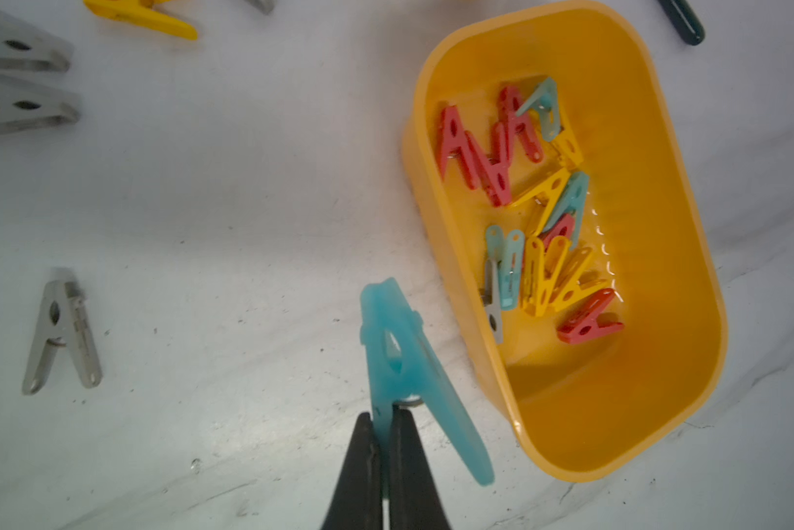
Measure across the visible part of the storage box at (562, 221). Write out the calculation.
True span ≈ 24.8 cm
Opposite edges: (497, 18), (637, 453)
Span in pixels = √((637 − 497)² + (453 − 18)²) = 457 px
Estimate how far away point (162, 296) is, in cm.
19.0
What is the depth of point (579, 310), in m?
0.256
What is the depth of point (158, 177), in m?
0.191
